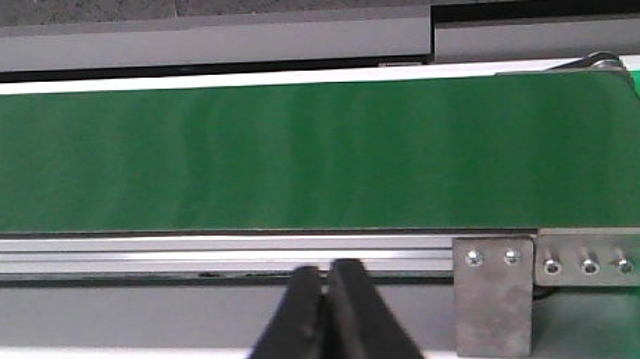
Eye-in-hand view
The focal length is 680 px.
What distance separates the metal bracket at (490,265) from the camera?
From the lens, the metal bracket at (490,265) is about 28.8cm away.
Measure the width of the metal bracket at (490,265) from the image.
The real-world width of the metal bracket at (490,265) is close to 3.3cm.
